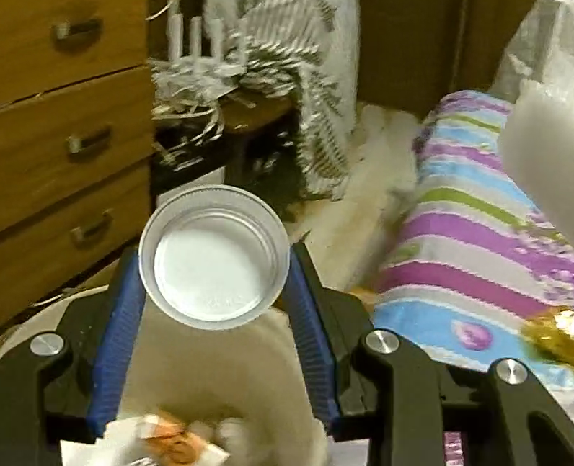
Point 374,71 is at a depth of 2.5m.
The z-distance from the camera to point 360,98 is 2.6m.
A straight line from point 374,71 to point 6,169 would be 2.4m long.
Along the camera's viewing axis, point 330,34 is 1.5m out.
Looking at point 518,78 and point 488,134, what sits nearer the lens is point 488,134.
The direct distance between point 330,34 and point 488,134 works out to 0.8m.
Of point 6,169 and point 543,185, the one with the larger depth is point 6,169.
